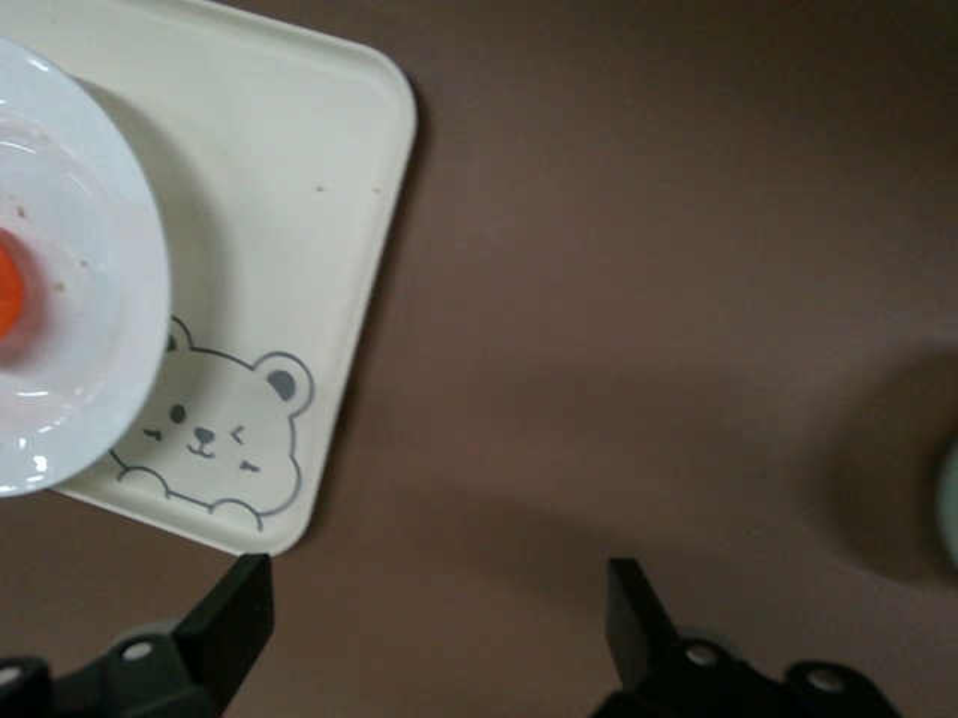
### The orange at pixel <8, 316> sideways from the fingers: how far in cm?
The lateral offset of the orange at pixel <8, 316> from the gripper fingertips is 24 cm to the left.

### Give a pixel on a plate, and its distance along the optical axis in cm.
<81, 284>, 31 cm

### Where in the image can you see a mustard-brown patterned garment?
I can't find the mustard-brown patterned garment in this picture.

